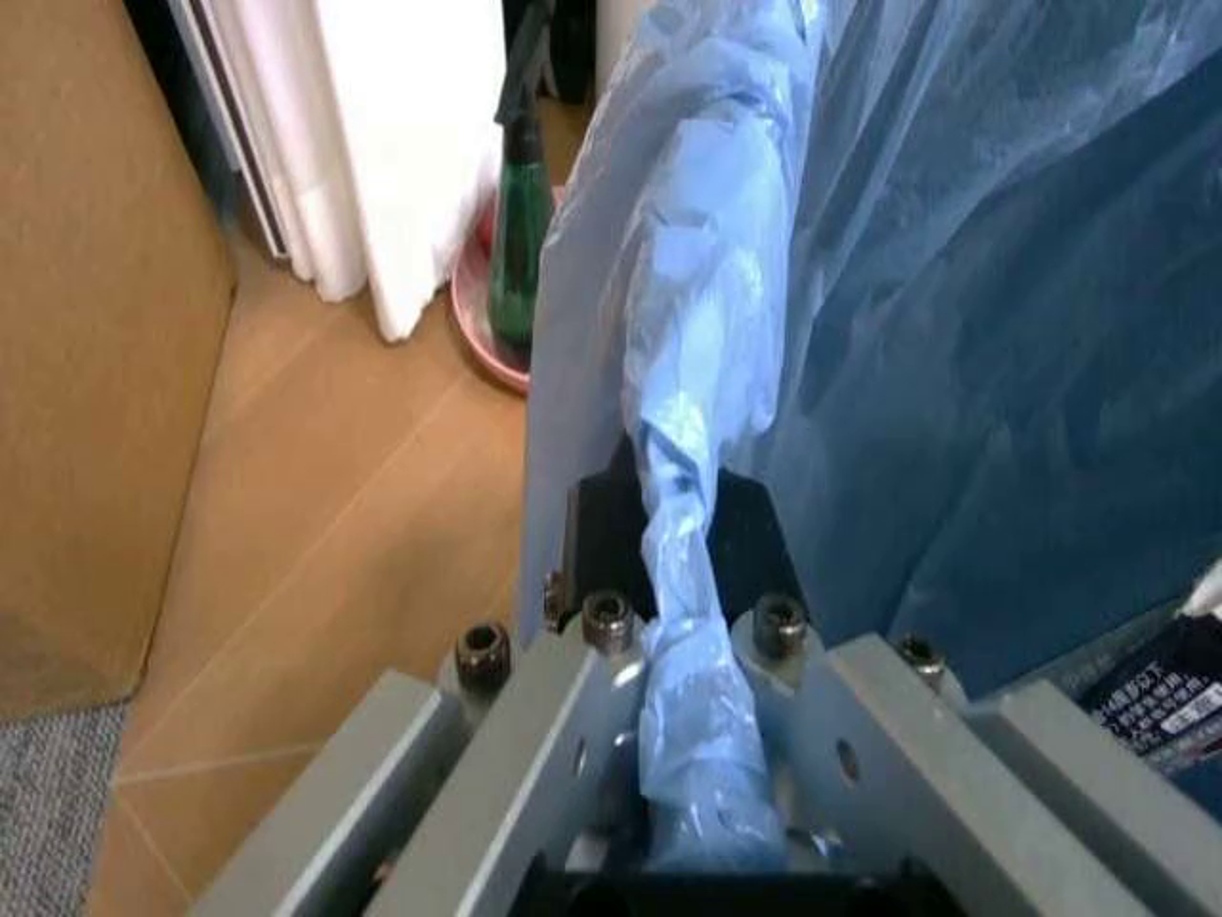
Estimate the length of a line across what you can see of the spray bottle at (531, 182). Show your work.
True size ≈ 3.8 cm
Edge pixels: (501, 181), (549, 184)
Apparent size = √((549 - 501)² + (184 - 181)²) = 48 px
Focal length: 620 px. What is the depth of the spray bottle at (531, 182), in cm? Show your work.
Distance = focal length × true size / apparent size = 620 × 3.8 / 48 = 49.1 cm
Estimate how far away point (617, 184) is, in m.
0.127
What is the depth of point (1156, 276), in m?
0.172
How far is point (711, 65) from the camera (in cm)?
10.7
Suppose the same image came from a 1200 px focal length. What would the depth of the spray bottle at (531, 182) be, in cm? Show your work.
Distance = focal length × true size / apparent size = 1200 × 3.8 / 48 = 95.0 cm
